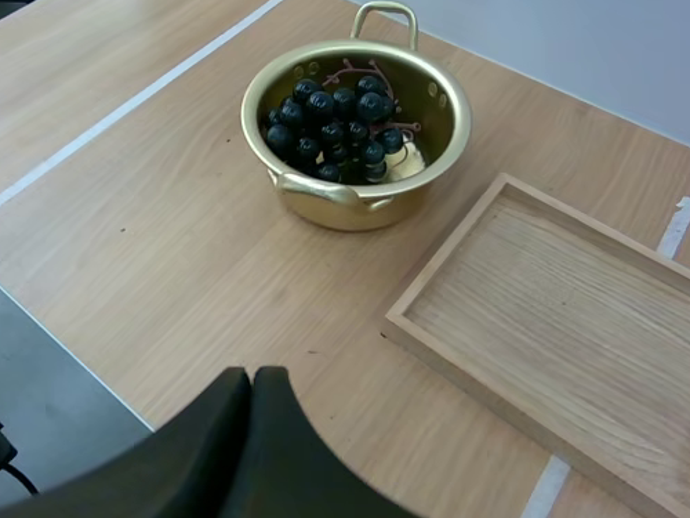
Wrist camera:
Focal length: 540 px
Input: If you measured straight from the shallow wooden tray at (587, 337) to the spot at (83, 427) with a ruler, what would you get?
Output: 40.7 inches
Input: What's the camera depth reading for the gold pot at (355, 136)?
Output: 15.8 inches
Input: distance camera the shallow wooden tray at (587, 337)
Output: 14.3 inches
Input: camera to the spot at (213, 183) distance pls
Output: 17.2 inches
Input: The spot at (602, 105): less than 29 inches from camera?
Output: yep
